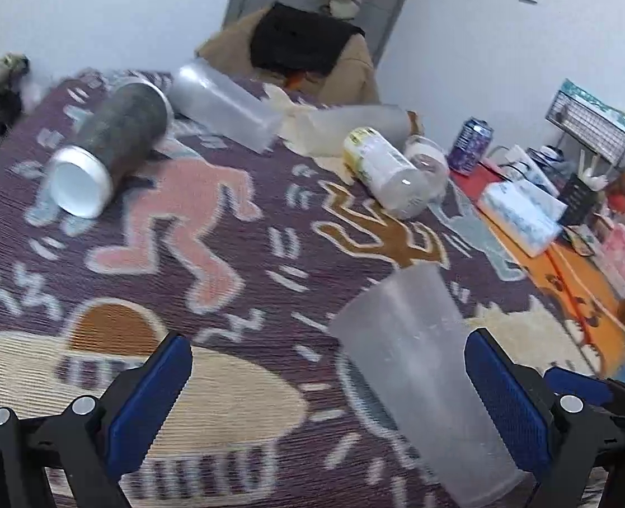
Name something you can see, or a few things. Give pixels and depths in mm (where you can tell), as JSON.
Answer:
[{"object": "labelled bottle", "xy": [383, 170], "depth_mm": 389}, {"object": "glass jar", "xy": [431, 158]}, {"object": "clear tumbler", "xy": [226, 108]}]

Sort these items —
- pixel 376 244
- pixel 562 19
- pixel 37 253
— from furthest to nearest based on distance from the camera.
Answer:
pixel 562 19 → pixel 376 244 → pixel 37 253

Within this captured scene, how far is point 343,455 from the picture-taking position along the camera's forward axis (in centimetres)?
18.7

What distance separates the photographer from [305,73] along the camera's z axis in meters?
0.935

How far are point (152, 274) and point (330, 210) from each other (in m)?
0.207

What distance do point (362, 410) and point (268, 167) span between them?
0.298 metres

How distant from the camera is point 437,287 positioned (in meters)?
0.208

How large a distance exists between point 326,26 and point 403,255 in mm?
871

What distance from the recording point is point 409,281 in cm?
20.3

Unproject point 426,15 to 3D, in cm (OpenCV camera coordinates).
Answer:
(55.5, -117.4, 133.1)

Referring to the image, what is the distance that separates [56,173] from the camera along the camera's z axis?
21.9cm

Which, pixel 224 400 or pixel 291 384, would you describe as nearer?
pixel 224 400

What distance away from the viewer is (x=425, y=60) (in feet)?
4.544

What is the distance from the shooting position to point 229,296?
0.249m

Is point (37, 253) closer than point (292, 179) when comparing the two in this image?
Yes

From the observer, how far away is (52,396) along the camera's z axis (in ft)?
0.473

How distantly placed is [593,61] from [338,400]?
1163 millimetres

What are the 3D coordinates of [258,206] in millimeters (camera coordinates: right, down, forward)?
(-54, -47, 342)
